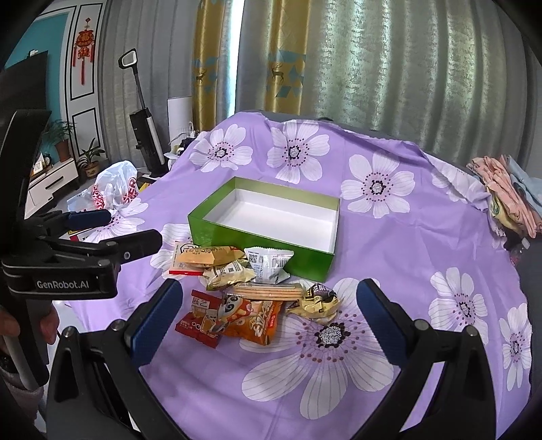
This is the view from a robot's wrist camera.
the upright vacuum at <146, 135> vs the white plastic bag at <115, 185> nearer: The white plastic bag.
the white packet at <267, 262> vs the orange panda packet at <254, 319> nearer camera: The orange panda packet.
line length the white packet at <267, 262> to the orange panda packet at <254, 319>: 0.089 m.
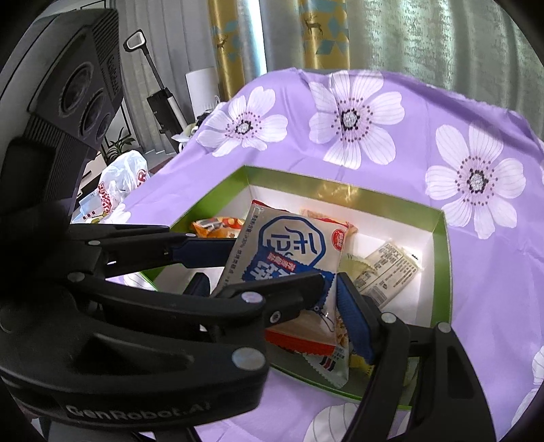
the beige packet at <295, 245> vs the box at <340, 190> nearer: The beige packet.
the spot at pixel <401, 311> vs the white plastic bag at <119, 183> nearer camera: The spot at pixel <401, 311>.
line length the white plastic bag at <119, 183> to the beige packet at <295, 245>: 0.780 m.
